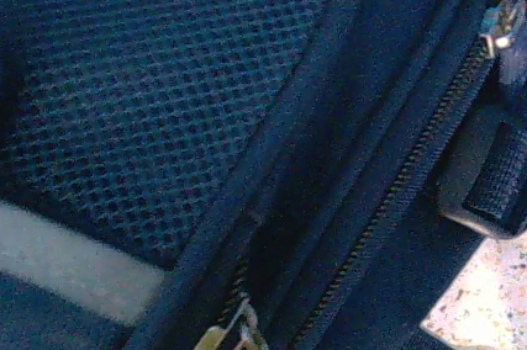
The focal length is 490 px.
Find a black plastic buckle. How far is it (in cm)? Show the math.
Position in the image: (493, 187)
Opposite edges: (471, 227), (521, 125)
Size in the image = √((521 − 471)² + (227 − 125)²) = 114 px
True size ≈ 3.1 cm
Depth = focal length × true size ÷ size in the image = 490 × 3.1 ÷ 114 = 13.3 cm
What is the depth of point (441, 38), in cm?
10.4
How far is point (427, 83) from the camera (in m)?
0.104
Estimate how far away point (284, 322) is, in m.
0.101
